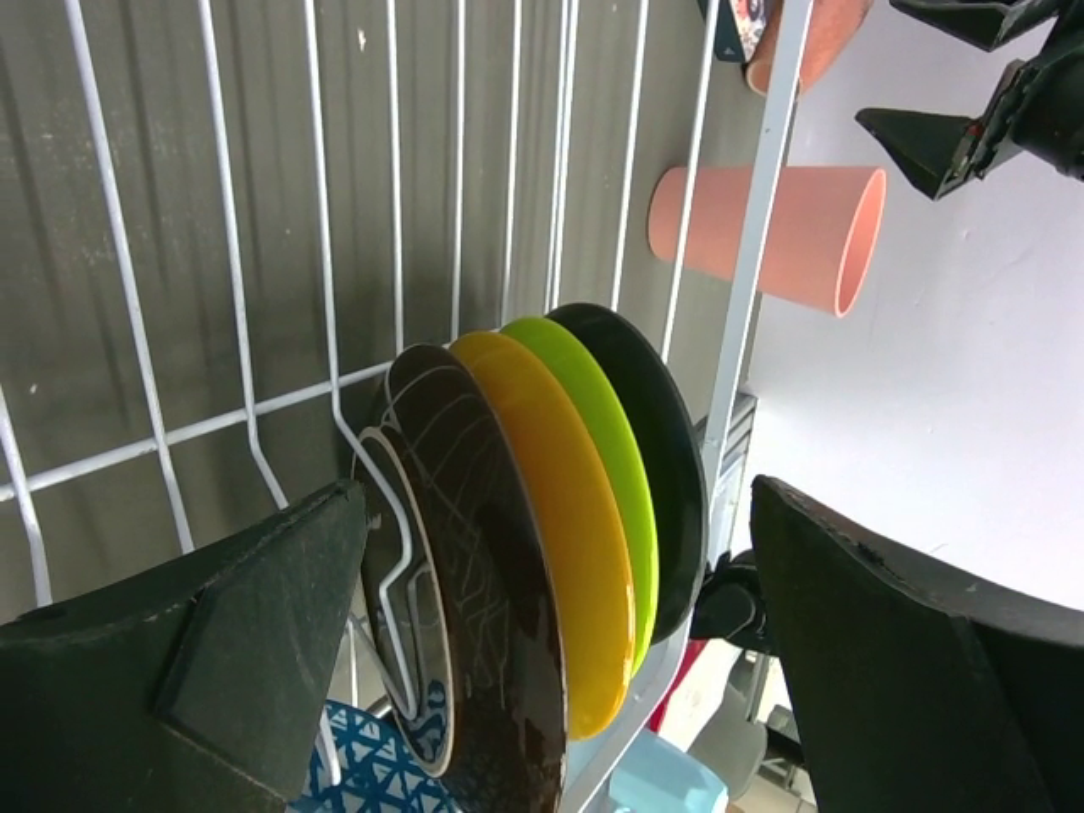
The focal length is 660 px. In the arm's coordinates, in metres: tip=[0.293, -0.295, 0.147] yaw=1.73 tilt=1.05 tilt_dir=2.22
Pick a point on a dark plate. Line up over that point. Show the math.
Dark plate: pixel (646, 388)
Going straight down, the gripper lands at: (243, 381)
Error right in the picture ≈ 0.093 m
Error up in the picture ≈ -0.015 m
Picture right, in the arm's axes = (cos(yaw), sin(yaw)) = (cos(1.73), sin(1.73)) = (-0.159, 0.987)
Picture up, in the arm's axes = (-sin(yaw), cos(yaw)) = (-0.987, -0.159)
Move = error right × picture right + error up × picture up = 0.093 × (-0.159, 0.987) + (-0.015) × (-0.987, -0.159) = (0.000, 0.094) m
New position = tip + move = (0.293, -0.295) + (0.000, 0.094) = (0.293, -0.201) m
Distance to move = √(0.000² + 0.094²) = 0.094 m
Lined up already (within 0.02 m)? 0.094 ≥ 0.02, so no
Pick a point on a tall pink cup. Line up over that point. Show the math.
Tall pink cup: pixel (825, 215)
Going straight down, the gripper lands at: (243, 381)
Error right in the picture ≈ 0.288 m
Error up in the picture ≈ 0.017 m
Picture right, in the arm's axes = (cos(yaw), sin(yaw)) = (cos(1.73), sin(1.73)) = (-0.159, 0.987)
Picture up, in the arm's axes = (-sin(yaw), cos(yaw)) = (-0.987, -0.159)
Move = error right × picture right + error up × picture up = 0.288 × (-0.159, 0.987) + 0.017 × (-0.987, -0.159) = (-0.063, 0.282) m
New position = tip + move = (0.293, -0.295) + (-0.063, 0.282) = (0.230, -0.013) m
Distance to move = √((-0.063)² + 0.282²) = 0.289 m
Lined up already (within 0.02 m)? 0.289 ≥ 0.02, so no
